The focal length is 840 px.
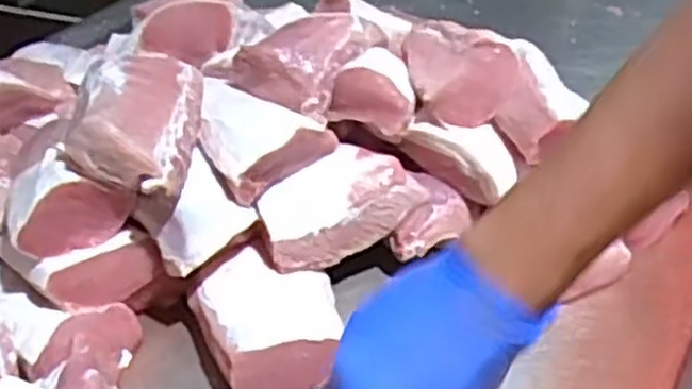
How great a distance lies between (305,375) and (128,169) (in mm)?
251

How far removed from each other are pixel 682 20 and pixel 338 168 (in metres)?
0.571

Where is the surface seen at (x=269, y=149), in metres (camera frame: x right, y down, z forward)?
(-0.077, -0.046, 0.855)

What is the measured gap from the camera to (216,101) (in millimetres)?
919

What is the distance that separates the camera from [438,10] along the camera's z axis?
1.605m

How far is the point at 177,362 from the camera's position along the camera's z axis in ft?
2.789

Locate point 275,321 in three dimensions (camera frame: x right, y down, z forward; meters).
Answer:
(-0.067, 0.121, 0.804)

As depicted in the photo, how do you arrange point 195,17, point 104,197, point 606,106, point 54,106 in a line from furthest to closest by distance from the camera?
point 54,106, point 195,17, point 104,197, point 606,106

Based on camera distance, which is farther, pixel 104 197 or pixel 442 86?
pixel 442 86

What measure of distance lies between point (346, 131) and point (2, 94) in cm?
48.3

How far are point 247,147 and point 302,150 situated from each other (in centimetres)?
5.7

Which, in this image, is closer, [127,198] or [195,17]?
[127,198]

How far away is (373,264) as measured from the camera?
36.14 inches

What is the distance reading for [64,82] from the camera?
1177mm

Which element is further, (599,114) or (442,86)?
(442,86)

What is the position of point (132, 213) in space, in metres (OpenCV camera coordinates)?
(-0.208, 0.018, 0.824)

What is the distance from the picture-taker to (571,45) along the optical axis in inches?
54.17

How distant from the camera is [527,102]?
901mm

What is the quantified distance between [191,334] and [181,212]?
126 mm

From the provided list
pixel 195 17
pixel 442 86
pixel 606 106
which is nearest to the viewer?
pixel 606 106

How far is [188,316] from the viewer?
86.2cm

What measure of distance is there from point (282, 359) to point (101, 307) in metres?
0.190

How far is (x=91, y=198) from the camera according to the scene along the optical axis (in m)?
0.798
